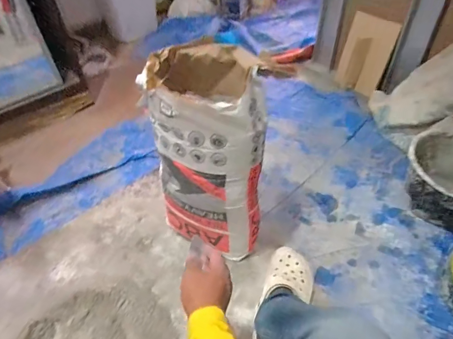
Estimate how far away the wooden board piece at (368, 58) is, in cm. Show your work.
Opposite edges: (378, 17), (354, 89)
Actual span ≈ 30.2 cm
Apparent span = √((378 − 354)² + (89 − 17)²) = 76 px
Focal length ≈ 340 px
Distance from the camera = focal length × actual span ÷ apparent span = 340 × 30.2 ÷ 76 = 135.1 cm
